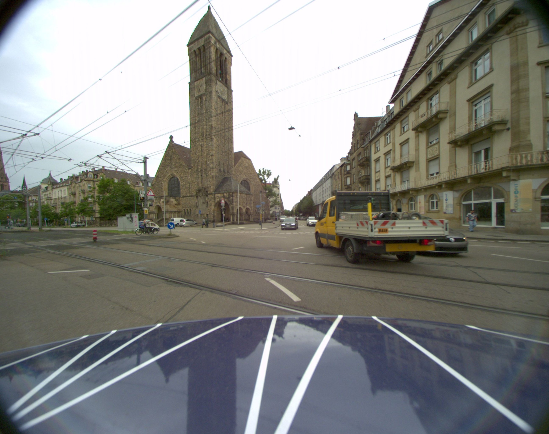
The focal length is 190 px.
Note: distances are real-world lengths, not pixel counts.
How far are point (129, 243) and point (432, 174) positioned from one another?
1174 inches

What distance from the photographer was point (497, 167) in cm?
1471

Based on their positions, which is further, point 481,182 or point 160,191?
point 160,191

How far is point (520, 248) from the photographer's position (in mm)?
9782

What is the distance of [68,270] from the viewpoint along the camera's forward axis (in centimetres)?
632

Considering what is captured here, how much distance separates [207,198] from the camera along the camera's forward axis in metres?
42.3

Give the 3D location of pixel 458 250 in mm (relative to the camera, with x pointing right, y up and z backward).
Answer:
(6031, -1036, -6363)

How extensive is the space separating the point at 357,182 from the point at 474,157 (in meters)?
27.1

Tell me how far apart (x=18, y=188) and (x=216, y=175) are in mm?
31437

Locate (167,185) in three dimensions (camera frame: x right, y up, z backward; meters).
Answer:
(-27.70, 8.57, -49.56)

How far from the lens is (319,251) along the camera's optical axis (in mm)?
8902

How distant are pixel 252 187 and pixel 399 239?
5468 cm

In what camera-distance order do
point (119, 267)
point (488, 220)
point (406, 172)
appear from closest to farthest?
point (119, 267), point (488, 220), point (406, 172)

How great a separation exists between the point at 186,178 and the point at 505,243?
163 ft

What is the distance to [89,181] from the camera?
68.4 m

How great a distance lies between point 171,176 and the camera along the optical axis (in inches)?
1911

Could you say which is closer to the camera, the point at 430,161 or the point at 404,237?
the point at 404,237

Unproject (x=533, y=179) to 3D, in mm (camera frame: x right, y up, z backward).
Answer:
(17405, 2650, -13015)

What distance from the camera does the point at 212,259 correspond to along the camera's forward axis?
744 cm

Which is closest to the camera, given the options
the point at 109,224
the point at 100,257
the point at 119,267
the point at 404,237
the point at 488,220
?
the point at 404,237

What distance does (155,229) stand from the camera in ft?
59.9

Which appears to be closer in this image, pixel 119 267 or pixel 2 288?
pixel 2 288

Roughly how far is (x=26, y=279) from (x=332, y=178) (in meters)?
68.5
